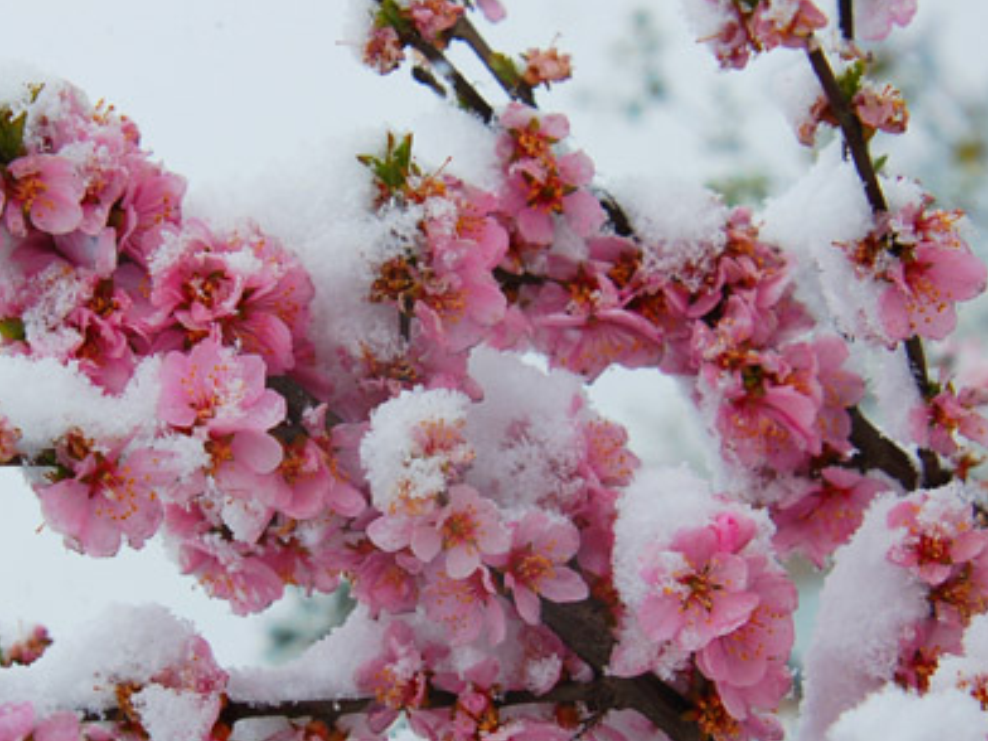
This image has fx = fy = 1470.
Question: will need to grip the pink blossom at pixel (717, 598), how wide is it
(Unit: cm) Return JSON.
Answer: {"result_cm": 3.4}

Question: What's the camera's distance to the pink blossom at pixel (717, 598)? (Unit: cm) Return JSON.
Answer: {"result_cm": 36.7}

